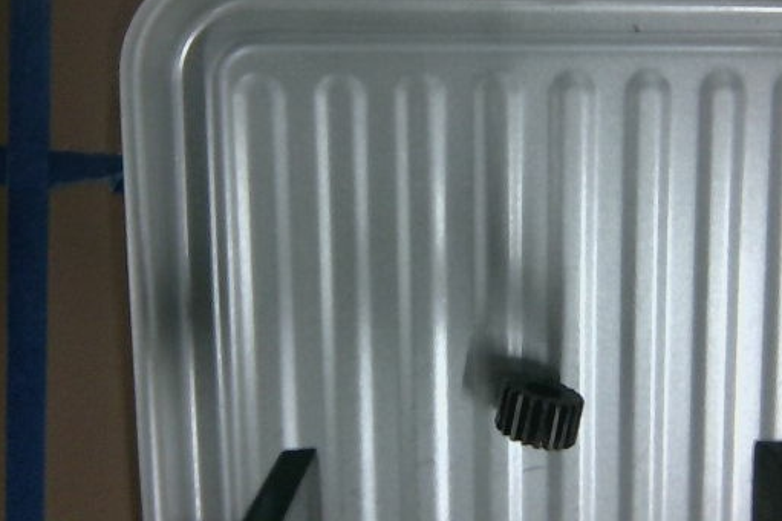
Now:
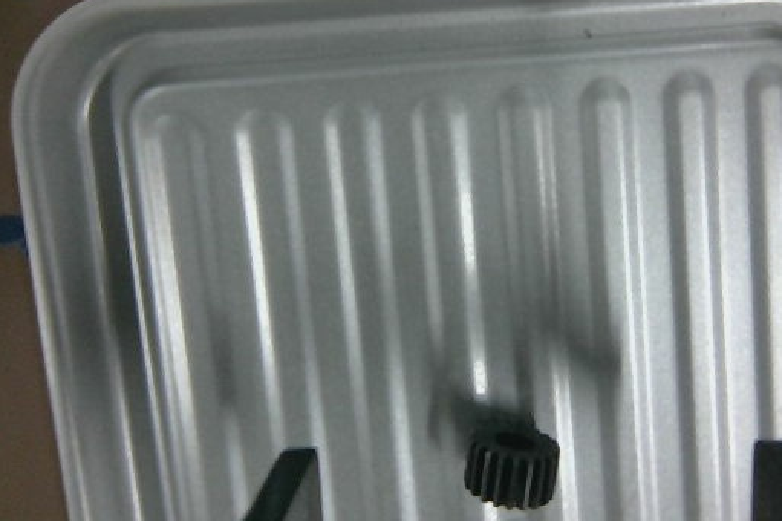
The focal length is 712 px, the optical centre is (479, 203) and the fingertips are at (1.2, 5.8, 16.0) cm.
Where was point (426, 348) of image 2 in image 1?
[468, 302]
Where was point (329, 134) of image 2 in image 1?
[399, 102]
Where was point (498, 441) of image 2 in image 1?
[529, 389]
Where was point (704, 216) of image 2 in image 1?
[727, 202]
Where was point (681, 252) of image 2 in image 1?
[704, 232]
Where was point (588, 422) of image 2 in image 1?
[609, 381]
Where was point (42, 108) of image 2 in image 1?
[144, 58]
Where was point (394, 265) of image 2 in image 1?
[446, 225]
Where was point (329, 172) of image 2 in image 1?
[396, 137]
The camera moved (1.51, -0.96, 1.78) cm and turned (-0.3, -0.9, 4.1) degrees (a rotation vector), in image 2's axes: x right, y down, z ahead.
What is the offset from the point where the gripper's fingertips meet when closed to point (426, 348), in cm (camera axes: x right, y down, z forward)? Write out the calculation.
In image 1: (468, 302)
Lens distortion: small
Corrected for the turn = (468, 302) rotated by (0.3, 0.9, -4.1) degrees = (486, 298)
Parallax in x = 486 - 426 = 60 px
Pixels from centre = 486 - 479 = 7 px
Depth = (focal length × move right - pixels from centre × move ahead) / parallax = (712 × 1.51 - 7 × 1.78) / 60 = (1075.12 - 12.46) / 60 = 1062.66 / 60 = 17.7 cm
Right of the camera = (x - centre x) × depth / focal length = (426 - 479) × 17.7 / 712 = -1.3 cm
Down from the camera = (y - centre y) × depth / focal length = (348 - 203) × 17.7 / 712 = 3.6 cm
Offset = (right, down, depth) - fingertips = (-1.3, 3.6, 17.7) - (1.2, 5.8, 16.0) = (-2.5, -2.2, 1.7) cm
Between the fingers? no
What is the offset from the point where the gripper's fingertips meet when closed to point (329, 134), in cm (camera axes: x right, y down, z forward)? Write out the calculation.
In image 1: (399, 102)
Lens distortion: small
Corrected for the turn = (399, 102) rotated by (0.3, 0.9, -4.1) degrees = (403, 104)
Parallax in x = 403 - 329 = 74 px
Pixels from centre = 403 - 479 = -76 px
Depth = (focal length × move right - pixels from centre × move ahead) / parallax = (712 × 1.51 - (-76) × 1.78) / 74 = (1075.12 - (-135.28)) / 74 = 1210.4 / 74 = 16.4 cm
Right of the camera = (x - centre x) × depth / focal length = (329 - 479) × 16.4 / 712 = -3.5 cm
Down from the camera = (y - centre y) × depth / focal length = (134 - 203) × 16.4 / 712 = -1.6 cm
Offset = (right, down, depth) - fingertips = (-3.5, -1.6, 16.4) - (1.2, 5.8, 16.0) = (-4.7, -7.4, 0.4) cm
Between the fingers? no
